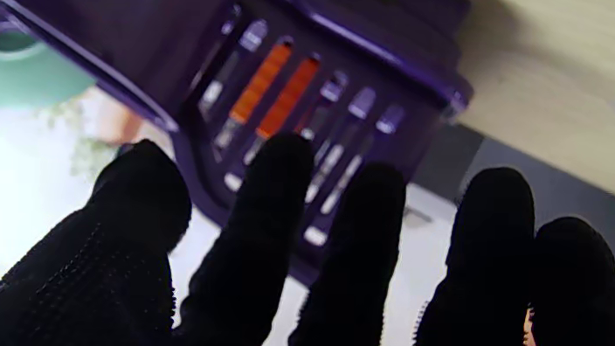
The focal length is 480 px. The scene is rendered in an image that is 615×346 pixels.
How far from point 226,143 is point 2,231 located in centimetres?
79.4

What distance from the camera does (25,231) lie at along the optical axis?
34.21 inches

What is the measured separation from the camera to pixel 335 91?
0.300 meters

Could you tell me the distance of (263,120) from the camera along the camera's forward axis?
0.978 feet

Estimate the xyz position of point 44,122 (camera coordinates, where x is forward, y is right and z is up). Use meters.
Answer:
(0.875, -0.496, 0.095)

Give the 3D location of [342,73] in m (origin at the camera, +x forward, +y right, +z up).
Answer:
(0.301, 0.022, 0.062)

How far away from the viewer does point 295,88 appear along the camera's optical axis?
0.299 m

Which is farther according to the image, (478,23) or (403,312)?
(403,312)

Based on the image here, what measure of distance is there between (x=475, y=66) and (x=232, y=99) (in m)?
0.224

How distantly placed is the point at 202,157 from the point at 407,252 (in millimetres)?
482

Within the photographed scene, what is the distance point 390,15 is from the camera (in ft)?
0.981

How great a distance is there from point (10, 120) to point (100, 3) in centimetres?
80.1

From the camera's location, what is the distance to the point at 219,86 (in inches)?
11.79

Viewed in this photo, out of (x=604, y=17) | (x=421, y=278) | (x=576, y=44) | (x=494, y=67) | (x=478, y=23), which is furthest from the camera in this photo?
(x=421, y=278)

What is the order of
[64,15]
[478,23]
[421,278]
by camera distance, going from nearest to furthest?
[64,15]
[478,23]
[421,278]

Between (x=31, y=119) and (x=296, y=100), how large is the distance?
779 millimetres

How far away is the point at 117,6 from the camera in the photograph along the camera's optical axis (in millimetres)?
238

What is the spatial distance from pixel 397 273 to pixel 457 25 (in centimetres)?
46.5

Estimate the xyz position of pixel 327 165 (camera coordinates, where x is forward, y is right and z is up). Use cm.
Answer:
(29.6, 1.2, 0.5)

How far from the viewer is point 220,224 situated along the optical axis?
28.7 centimetres

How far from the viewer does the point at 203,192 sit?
28.8 cm

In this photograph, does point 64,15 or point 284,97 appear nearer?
point 64,15

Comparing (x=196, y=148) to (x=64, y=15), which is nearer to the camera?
(x=64, y=15)
